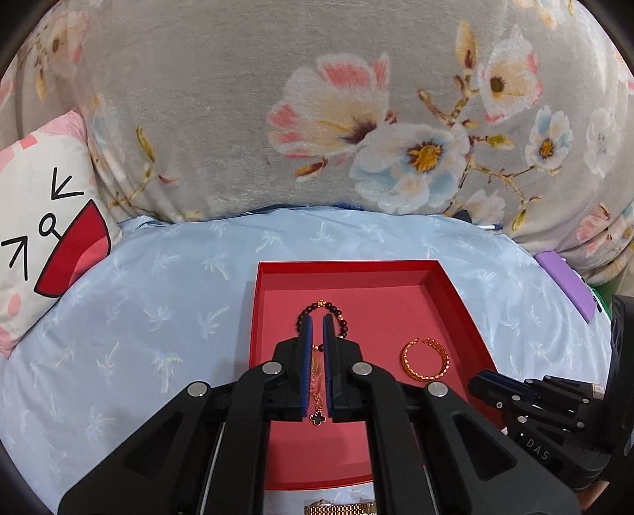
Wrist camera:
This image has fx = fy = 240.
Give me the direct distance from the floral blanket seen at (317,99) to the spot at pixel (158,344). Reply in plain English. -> Just about 38.2 cm.
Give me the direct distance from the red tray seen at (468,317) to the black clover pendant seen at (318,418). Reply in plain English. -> Just about 20.0 cm.
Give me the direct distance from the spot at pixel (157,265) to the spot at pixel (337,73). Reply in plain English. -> Just about 37.9 cm.
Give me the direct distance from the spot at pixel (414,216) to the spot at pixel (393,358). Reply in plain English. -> Just about 30.3 cm.
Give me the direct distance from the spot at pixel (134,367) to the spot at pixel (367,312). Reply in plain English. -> Just about 29.6 cm.
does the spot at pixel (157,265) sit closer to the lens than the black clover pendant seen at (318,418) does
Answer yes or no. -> no
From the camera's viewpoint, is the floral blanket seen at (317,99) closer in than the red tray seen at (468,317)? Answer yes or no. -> no
